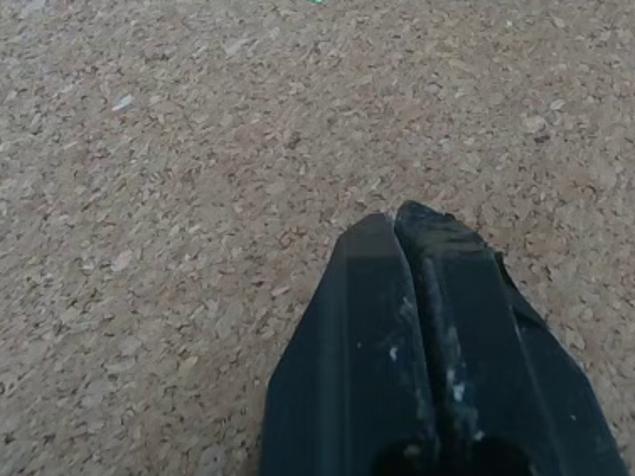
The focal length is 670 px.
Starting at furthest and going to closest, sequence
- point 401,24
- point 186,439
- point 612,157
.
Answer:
point 401,24 → point 612,157 → point 186,439

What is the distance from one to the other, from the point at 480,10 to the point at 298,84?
0.142ft

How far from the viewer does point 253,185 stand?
0.373 feet

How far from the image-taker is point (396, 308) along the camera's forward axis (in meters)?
0.069

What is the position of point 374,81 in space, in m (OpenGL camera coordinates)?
(0.011, 0.030, -0.125)

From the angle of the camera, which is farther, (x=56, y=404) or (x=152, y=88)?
(x=152, y=88)

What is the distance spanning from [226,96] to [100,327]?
1.94 inches

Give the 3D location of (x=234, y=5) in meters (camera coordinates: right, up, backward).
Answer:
(-0.018, 0.051, -0.140)

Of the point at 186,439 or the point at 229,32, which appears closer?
the point at 186,439

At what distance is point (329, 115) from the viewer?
0.121 metres

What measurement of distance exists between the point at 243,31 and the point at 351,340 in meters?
0.089

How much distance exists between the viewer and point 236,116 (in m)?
0.123

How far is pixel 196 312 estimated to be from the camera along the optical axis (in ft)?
0.334

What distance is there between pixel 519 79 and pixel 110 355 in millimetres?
87

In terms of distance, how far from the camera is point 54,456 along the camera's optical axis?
9.2 centimetres

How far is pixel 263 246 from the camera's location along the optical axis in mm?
107

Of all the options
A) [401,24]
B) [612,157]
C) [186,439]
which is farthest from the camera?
[401,24]

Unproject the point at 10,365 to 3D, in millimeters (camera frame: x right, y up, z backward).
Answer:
(-45, -19, -99)

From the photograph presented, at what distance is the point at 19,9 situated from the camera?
143mm

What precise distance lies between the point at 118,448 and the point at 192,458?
1.0cm

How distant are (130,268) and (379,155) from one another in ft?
0.151

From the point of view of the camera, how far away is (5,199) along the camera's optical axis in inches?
4.54

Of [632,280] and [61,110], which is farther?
[61,110]
